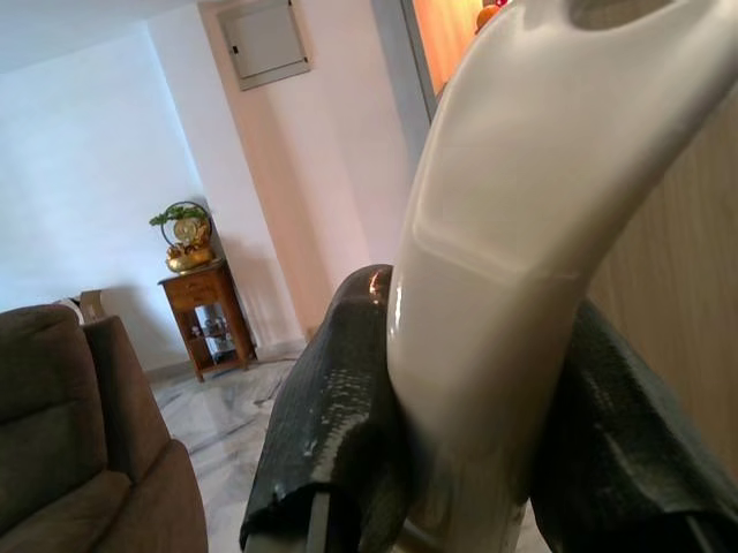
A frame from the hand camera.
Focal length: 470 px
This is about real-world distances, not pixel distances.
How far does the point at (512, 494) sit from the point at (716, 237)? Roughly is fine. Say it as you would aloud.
One hundred twenty-seven centimetres.
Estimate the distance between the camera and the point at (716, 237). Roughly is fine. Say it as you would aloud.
One hundred seven centimetres.
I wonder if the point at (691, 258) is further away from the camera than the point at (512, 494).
Yes.
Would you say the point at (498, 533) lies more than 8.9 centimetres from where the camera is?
No.
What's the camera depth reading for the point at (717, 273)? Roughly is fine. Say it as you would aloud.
One hundred nine centimetres.
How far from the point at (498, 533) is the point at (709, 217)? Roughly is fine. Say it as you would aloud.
One hundred twenty-five centimetres.
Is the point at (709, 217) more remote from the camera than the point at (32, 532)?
Yes.
